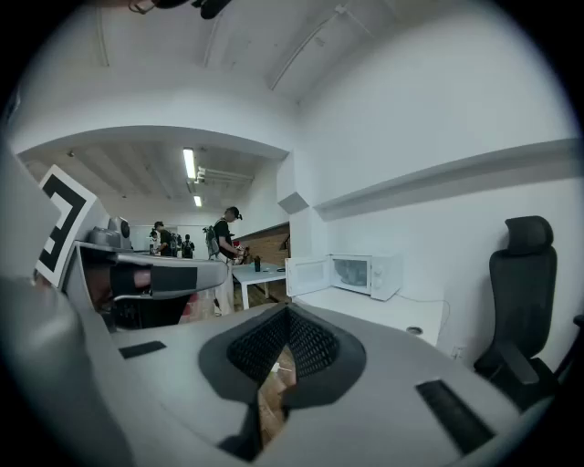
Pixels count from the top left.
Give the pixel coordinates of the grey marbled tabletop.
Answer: not in this picture
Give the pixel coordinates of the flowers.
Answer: flowers not visible
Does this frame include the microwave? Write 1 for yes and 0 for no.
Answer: 1
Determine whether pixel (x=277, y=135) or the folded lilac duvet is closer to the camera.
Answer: no folded lilac duvet visible
